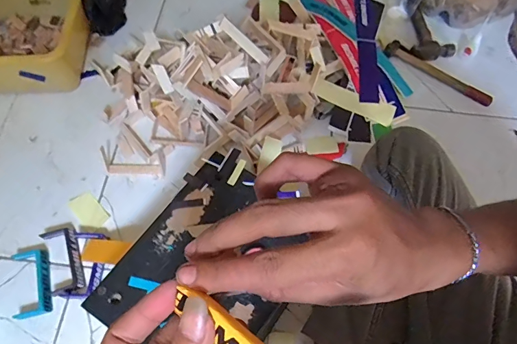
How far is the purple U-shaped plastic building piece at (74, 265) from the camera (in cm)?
63.7
